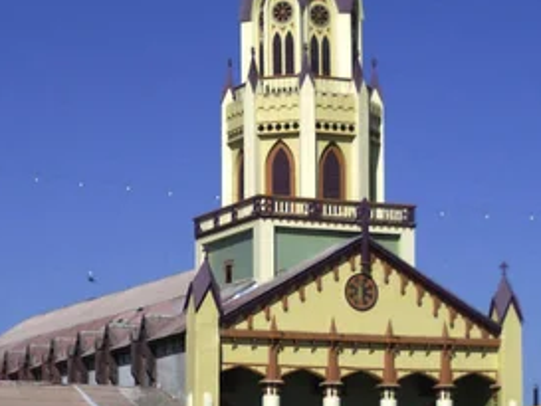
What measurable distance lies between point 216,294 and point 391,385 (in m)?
6.19

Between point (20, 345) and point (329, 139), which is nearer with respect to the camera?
point (329, 139)

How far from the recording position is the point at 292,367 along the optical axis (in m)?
54.5

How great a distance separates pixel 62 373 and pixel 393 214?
1410 cm

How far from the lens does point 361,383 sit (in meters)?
56.9

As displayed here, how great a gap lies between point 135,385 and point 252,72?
36.4 feet

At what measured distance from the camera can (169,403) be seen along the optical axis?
178ft

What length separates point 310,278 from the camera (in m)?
55.0

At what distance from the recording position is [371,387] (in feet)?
187

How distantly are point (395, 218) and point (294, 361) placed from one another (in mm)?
7469

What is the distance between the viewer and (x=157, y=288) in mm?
67025

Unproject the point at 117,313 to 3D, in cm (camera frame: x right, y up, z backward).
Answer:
(-546, -397, -6625)

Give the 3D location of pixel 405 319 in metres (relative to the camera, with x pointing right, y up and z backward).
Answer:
(4.07, -3.53, -56.09)

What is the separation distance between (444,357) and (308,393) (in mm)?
4272

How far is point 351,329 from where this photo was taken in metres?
55.4

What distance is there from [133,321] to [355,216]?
8.02 meters

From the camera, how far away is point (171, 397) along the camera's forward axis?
181 feet

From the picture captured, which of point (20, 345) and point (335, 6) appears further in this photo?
point (20, 345)

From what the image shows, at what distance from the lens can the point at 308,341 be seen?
5462 centimetres

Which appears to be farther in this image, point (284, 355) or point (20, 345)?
point (20, 345)

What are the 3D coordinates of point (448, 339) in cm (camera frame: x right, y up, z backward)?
(540, -414, -5625)
